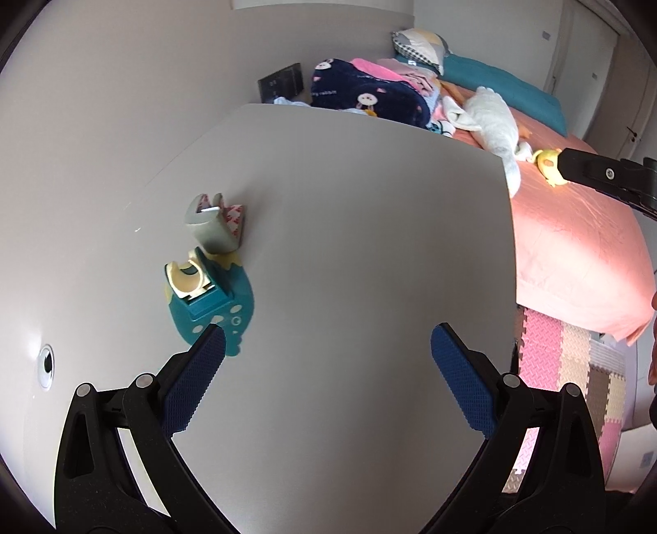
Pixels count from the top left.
Question: Quick check: how far is the spot at pixel [145, 281] from the white goose plush @ [497, 119], in cm? No need to be exact. Leave out the unit.
Answer: 116

Question: Quick check: how far is the grey-white desk @ [349, 246] from the navy rabbit-print blanket @ [369, 95], in cm? No need to be exact. Leave out the unit.
Answer: 46

Question: Quick check: how far is the spot at pixel [268, 315] from the teal dinosaur-shaped holder @ [221, 308], in cm? No need to be exact. Leave out the unit.
Answer: 4

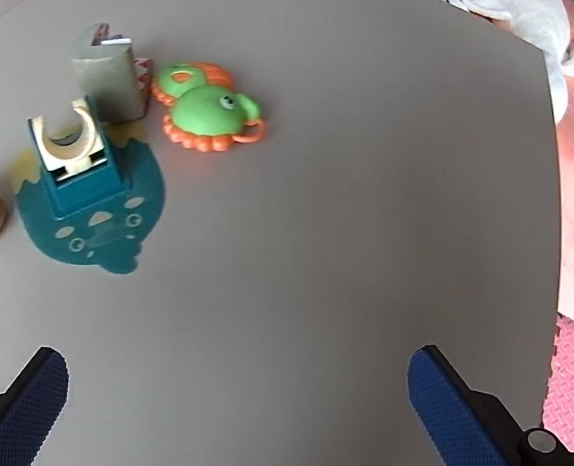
Question: Quick check: how far is the grey desk @ [306, 233] from the spot at pixel [67, 262], in cm? No need to be exact. Leave out the unit.
Answer: 12

Question: Quick check: how far is the spot at pixel [85, 266] from the teal tape dispenser @ [85, 181], in cm? No need to be exact. Leave out the unit.
Answer: 4

Question: Quick check: how far is the spot at pixel [298, 276] from the grey cardboard tube @ [103, 76], in cm? No need to be exact. Leave out the unit.
Answer: 14

